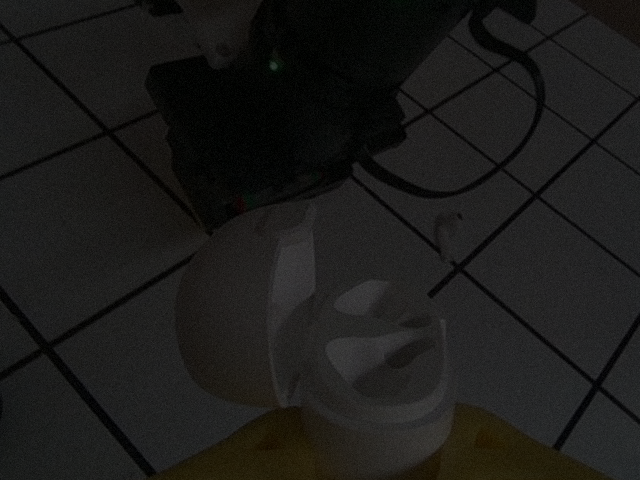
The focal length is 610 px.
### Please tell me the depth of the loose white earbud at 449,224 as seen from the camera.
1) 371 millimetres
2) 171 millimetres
1) 371 millimetres

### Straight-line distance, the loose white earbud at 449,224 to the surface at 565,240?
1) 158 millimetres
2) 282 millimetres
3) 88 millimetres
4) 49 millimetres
3) 88 millimetres

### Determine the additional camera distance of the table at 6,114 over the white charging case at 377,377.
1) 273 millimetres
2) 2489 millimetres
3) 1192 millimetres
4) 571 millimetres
1) 273 millimetres

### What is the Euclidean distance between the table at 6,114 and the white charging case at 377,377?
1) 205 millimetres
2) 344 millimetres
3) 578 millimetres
2) 344 millimetres

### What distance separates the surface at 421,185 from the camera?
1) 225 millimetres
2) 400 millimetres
2) 400 millimetres

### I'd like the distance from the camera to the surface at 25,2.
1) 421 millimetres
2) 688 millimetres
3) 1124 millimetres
1) 421 millimetres

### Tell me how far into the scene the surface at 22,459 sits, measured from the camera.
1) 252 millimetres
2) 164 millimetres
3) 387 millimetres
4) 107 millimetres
1) 252 millimetres

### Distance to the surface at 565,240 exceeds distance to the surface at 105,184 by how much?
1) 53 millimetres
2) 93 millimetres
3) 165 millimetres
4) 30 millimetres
1) 53 millimetres

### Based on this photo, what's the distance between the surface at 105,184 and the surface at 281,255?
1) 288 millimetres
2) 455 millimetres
1) 288 millimetres

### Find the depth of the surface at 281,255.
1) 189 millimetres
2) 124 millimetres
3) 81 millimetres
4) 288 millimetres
3) 81 millimetres

